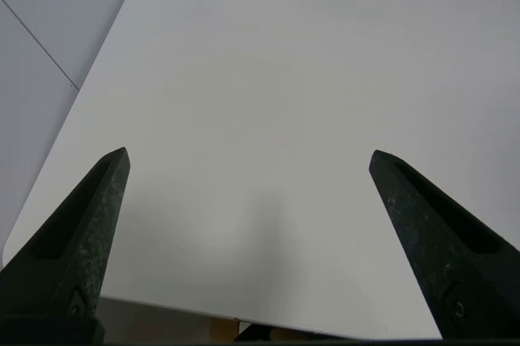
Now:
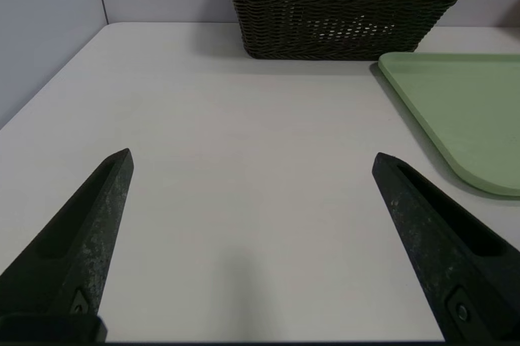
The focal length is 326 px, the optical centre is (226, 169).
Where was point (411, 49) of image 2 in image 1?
out of view
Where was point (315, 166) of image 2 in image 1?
[402, 77]
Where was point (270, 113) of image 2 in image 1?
[357, 14]
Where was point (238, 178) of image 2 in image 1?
[320, 92]
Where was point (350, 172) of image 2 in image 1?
[443, 82]
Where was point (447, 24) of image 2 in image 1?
out of view
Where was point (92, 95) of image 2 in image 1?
[173, 6]
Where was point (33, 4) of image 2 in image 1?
out of view
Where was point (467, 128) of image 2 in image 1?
out of view
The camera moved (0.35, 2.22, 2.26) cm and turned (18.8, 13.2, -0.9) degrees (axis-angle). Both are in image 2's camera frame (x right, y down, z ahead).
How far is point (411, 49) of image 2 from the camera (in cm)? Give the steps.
Match in image 1: out of view, so can't triangulate
Depth ≈ 44.1 cm
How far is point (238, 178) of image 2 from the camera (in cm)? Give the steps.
Match in image 1: (320, 92)
Lens distortion: small
Corrected for the turn = (320, 92) rotated by (-18.8, -13.2, 0.9) degrees = (241, 203)
Shift in y = 203 - 178 = 25 px
Pixels from centre = 203 - 169 = 34 px
Depth = (focal length × move down - pixels from centre × move ahead) / shift = (326 × 2.22 - 34 × 2.26) / 25 = (723.72 - 76.84) / 25 = 646.88 / 25 = 25.9 cm
